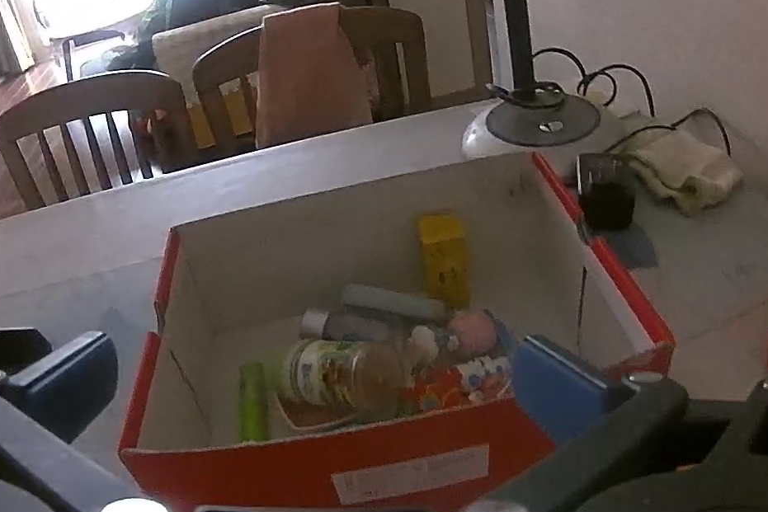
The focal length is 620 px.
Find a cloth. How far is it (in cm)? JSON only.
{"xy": [310, 78], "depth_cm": 113.1}
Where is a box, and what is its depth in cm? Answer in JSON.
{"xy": [241, 275], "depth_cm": 45.6}
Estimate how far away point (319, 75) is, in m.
1.131
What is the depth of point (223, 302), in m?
0.466
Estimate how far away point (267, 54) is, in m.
1.110
